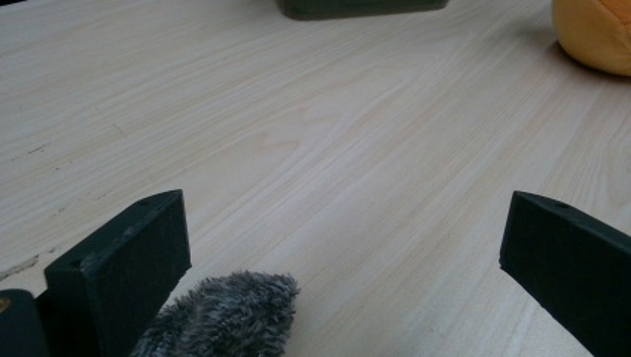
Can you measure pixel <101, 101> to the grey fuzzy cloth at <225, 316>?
The distance is about 20.8 cm.
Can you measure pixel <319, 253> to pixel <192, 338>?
The distance is about 7.0 cm.
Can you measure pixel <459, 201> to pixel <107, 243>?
The distance is about 17.5 cm.
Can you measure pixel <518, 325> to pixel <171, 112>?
The distance is about 24.1 cm.
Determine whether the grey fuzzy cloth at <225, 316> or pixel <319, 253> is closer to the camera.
Going with the grey fuzzy cloth at <225, 316>.
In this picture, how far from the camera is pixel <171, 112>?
It's 23.2 cm away.
